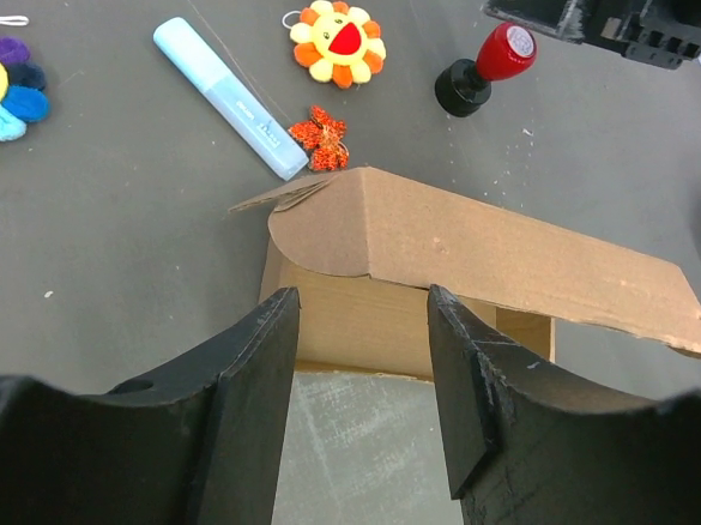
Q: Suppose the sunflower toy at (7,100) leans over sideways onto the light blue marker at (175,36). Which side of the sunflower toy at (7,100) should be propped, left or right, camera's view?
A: Right
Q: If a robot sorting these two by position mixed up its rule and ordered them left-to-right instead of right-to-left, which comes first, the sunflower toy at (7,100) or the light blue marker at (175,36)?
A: The sunflower toy
